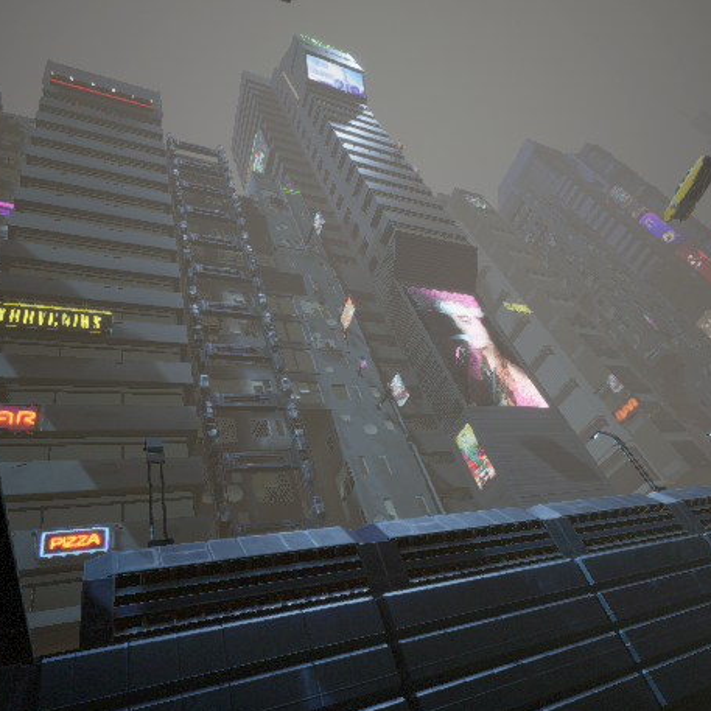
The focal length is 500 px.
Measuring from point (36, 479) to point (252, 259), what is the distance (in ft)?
75.5

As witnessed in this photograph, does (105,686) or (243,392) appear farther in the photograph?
(243,392)

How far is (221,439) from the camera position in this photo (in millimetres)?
27398

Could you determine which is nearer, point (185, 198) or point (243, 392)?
point (243, 392)

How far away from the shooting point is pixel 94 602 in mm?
8635

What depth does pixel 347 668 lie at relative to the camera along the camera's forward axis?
28.7 feet

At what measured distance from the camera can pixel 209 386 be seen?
1058 inches

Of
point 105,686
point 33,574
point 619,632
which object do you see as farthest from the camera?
point 33,574

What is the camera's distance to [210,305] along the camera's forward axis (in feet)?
108

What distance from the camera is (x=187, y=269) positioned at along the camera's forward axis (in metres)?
33.8

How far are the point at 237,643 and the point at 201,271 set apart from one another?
1159 inches

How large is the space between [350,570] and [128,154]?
40160mm

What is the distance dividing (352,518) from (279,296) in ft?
60.9

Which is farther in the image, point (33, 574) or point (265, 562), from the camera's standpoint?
point (33, 574)

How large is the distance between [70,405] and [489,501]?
2425 cm

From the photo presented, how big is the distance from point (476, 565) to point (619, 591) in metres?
3.90

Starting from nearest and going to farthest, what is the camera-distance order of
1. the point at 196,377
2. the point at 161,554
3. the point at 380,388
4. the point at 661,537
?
the point at 161,554
the point at 661,537
the point at 196,377
the point at 380,388

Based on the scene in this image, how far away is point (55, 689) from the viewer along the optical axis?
23.7ft

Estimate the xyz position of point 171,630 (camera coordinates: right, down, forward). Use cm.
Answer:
(-334, 506, 888)

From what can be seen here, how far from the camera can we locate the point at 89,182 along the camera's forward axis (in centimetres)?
3588

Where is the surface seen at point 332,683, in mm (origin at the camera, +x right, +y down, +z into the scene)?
(-404, 5867, 8468)

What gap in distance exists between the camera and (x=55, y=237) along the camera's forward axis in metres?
30.8

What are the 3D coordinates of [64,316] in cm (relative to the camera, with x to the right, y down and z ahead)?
(-1438, -183, 2558)
